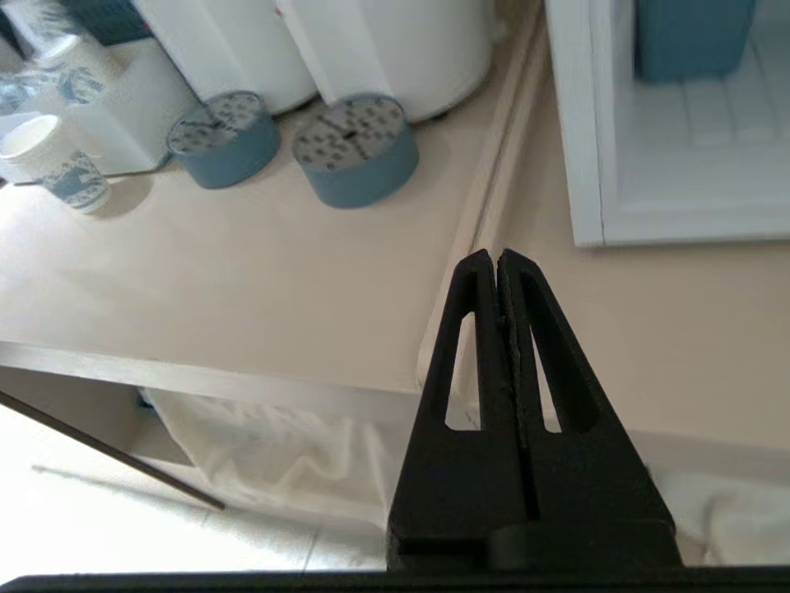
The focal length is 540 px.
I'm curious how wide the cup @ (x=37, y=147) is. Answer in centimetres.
6.4 cm
